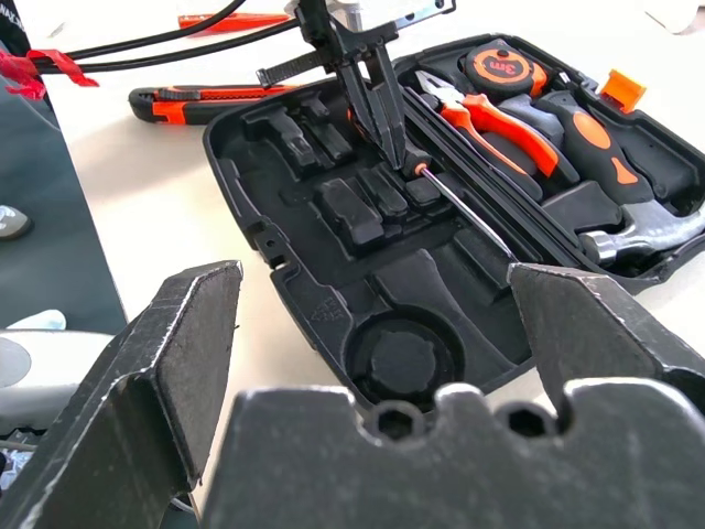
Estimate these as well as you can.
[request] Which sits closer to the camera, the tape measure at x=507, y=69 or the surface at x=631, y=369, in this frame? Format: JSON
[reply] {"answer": "surface at x=631, y=369"}
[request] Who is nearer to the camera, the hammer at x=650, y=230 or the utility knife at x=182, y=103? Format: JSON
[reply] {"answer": "hammer"}
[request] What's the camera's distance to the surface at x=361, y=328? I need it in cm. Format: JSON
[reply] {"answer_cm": 21.5}
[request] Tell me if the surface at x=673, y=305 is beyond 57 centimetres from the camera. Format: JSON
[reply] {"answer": false}
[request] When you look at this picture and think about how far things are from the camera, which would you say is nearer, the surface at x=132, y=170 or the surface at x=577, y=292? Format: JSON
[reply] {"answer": "surface at x=577, y=292"}
